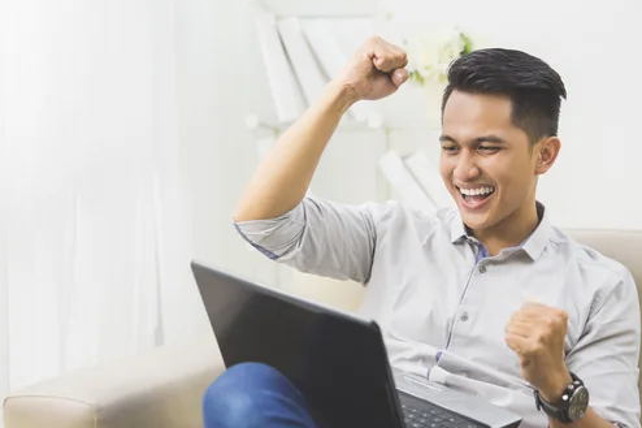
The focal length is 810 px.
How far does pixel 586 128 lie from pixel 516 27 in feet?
1.00

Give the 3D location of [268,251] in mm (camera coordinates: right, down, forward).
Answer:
(-87, 62, 1325)

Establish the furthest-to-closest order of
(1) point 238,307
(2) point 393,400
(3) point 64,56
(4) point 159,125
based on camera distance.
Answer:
(4) point 159,125 > (3) point 64,56 > (1) point 238,307 > (2) point 393,400

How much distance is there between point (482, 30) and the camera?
2.05m

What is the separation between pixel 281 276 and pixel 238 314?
50.0 inches

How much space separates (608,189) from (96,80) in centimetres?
123

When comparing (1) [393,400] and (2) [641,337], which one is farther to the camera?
(2) [641,337]

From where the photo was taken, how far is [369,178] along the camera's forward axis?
2.15 m

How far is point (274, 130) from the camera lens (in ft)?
7.30

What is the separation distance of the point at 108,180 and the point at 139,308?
12.0 inches

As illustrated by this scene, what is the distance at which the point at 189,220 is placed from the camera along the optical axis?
1.98 m

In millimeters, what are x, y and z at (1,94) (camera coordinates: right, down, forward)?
(-552, -207, 1383)

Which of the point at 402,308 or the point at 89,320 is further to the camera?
the point at 89,320

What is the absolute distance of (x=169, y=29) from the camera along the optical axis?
1.93m

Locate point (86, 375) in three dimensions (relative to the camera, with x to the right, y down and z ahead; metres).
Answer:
(-0.33, 0.23, 1.14)

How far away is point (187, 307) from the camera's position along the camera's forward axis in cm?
199

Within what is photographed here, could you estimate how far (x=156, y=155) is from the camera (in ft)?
6.11

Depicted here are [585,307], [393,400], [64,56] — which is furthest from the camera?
[64,56]

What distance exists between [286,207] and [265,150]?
0.87 m

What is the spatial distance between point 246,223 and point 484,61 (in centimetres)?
45

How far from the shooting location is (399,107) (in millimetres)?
2131

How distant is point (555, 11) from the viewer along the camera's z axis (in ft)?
6.58
